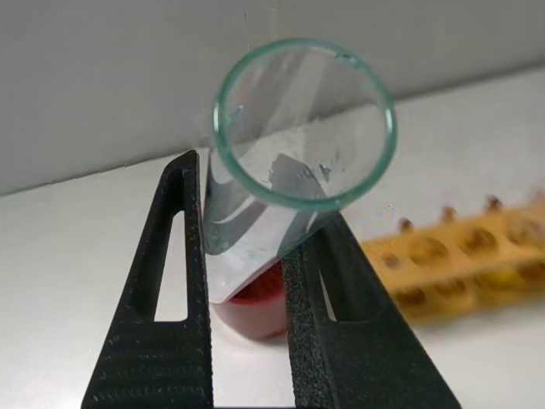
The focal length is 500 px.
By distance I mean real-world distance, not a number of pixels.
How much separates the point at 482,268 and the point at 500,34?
263mm

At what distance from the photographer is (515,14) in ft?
1.523

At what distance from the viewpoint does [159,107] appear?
456mm

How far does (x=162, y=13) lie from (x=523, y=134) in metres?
0.336

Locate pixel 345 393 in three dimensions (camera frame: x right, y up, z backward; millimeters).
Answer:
(10, -27, -74)

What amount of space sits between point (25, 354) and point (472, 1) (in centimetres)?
48.6

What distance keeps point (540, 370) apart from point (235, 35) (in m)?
0.333

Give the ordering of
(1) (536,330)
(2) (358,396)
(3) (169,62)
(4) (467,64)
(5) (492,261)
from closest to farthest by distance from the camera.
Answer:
(2) (358,396), (5) (492,261), (1) (536,330), (3) (169,62), (4) (467,64)

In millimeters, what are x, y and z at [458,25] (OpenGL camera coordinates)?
(161, 158, -460)

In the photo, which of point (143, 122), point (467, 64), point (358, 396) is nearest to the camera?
point (358, 396)

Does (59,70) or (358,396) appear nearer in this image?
(358,396)

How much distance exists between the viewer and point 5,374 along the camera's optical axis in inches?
15.69

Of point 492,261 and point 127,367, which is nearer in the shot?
point 127,367

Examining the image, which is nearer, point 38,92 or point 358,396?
point 358,396

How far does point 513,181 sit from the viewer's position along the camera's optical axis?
45.4 centimetres

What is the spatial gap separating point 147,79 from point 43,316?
0.232m

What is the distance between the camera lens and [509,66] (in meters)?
0.519

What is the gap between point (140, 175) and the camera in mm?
499

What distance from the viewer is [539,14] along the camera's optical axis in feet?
1.546

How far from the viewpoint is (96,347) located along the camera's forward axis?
1.328 ft

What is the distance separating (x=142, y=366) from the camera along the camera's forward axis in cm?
7.5

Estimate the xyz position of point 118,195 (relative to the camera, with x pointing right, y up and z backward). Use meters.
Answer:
(-0.157, 0.009, -0.489)

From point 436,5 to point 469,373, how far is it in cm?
29.1
